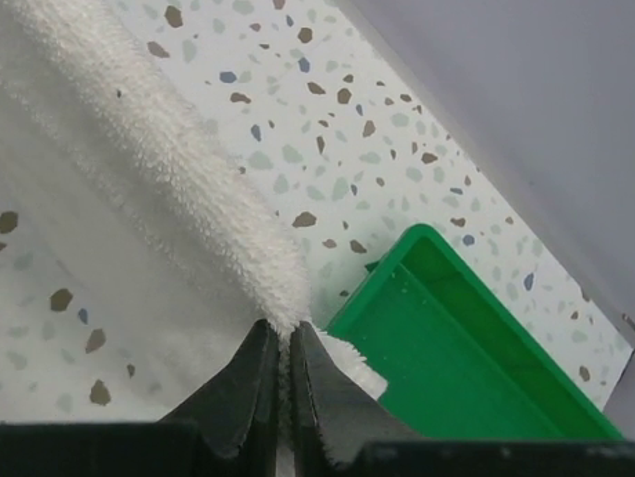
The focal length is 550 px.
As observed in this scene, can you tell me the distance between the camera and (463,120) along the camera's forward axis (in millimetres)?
612

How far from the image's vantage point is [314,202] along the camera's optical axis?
513 millimetres

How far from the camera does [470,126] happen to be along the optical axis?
614 millimetres

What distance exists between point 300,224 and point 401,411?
0.197 m

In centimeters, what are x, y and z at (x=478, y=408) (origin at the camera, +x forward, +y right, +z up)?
(54.0, 16.0, -16.9)

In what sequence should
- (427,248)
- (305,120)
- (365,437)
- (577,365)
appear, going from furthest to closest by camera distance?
(577,365) > (305,120) > (427,248) > (365,437)

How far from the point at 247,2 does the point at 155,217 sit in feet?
1.453

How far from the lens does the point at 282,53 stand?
1.748ft

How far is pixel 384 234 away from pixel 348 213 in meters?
0.043

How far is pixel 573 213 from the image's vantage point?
623 millimetres

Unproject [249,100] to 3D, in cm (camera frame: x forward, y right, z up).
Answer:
(50.7, -6.4, 12.7)

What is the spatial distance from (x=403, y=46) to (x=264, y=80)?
0.562ft

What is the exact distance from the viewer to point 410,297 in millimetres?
533

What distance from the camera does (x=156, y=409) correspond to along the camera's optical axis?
41.5 cm

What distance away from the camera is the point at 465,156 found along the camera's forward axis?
604 millimetres

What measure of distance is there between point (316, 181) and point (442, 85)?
0.195 metres

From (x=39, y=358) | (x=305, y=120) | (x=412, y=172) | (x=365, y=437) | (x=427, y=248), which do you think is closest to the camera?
(x=365, y=437)

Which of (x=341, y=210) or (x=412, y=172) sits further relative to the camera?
(x=412, y=172)

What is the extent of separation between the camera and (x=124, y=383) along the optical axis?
40.9 cm

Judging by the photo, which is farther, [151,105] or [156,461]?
[151,105]

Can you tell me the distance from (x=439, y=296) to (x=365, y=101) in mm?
209

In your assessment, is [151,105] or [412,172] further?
[412,172]

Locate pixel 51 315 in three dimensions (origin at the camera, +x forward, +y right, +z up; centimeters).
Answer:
(39.7, -20.1, -5.8)
